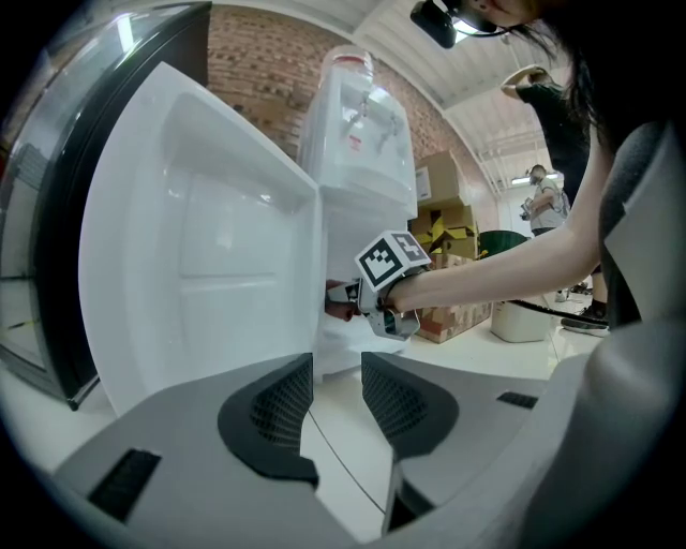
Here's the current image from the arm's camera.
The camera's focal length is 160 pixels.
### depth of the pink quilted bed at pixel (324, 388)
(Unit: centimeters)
Not in view.

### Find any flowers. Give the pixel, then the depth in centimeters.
Not visible.

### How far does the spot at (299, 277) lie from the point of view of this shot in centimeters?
28.2

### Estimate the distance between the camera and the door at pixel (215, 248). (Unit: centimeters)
14.7

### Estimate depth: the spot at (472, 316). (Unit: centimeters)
59.4

